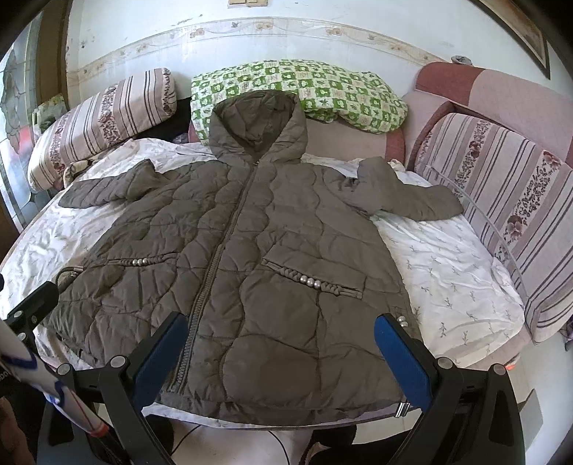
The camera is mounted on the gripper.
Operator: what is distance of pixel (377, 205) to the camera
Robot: The depth is 44.1 centimetres.
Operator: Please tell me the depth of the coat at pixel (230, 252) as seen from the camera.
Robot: Roughly 33.3 centimetres from the viewpoint.
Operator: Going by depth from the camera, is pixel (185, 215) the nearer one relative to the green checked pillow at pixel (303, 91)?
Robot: Yes
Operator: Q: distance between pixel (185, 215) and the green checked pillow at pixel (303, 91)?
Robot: Somewhere around 50.5 centimetres.
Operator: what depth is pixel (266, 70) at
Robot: 59.7 centimetres, roughly.
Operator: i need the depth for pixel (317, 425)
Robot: Pixel (317, 425) sits about 19.3 centimetres away.
